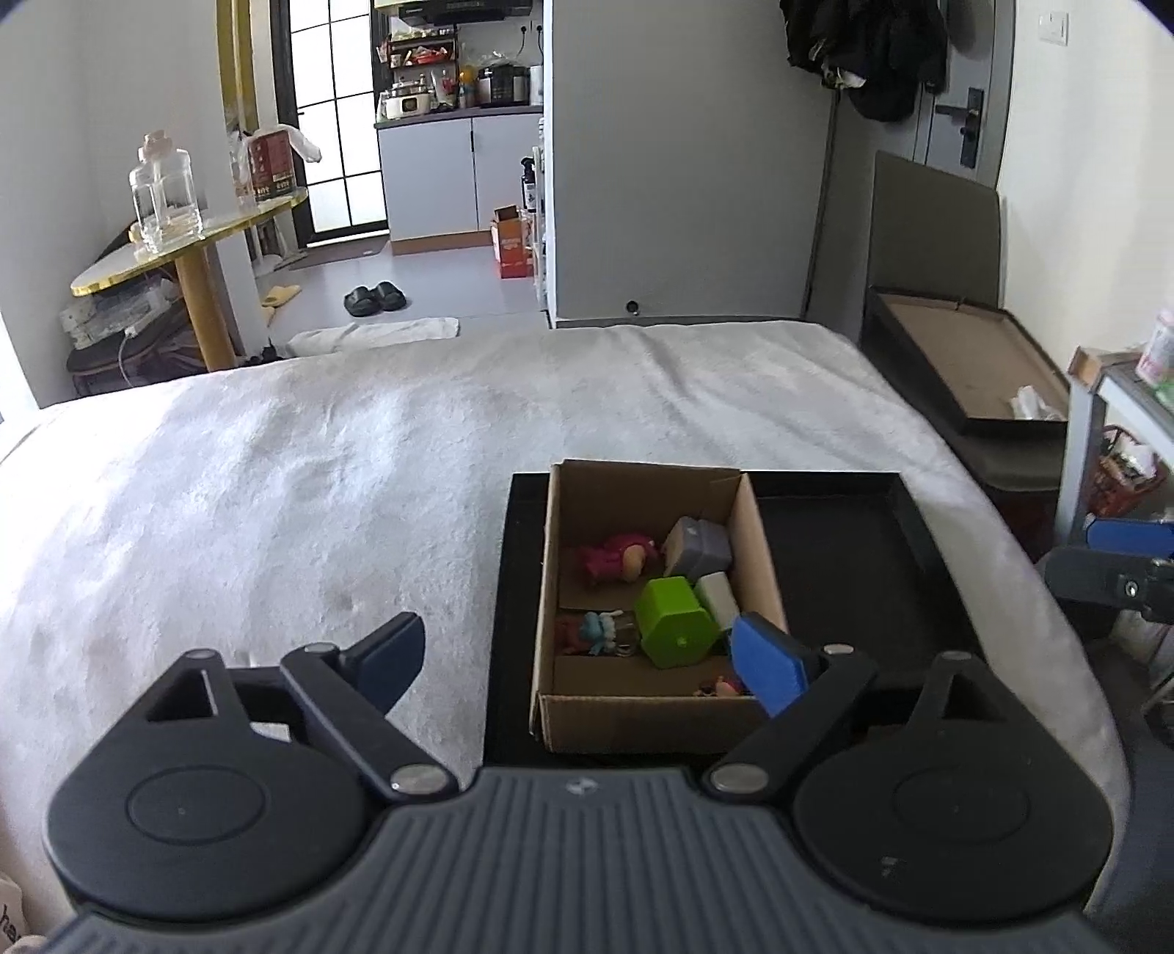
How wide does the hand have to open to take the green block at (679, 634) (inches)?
2
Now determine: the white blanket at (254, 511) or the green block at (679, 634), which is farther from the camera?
white blanket
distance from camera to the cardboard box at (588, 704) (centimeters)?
28
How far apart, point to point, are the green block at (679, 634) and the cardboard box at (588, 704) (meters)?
0.11
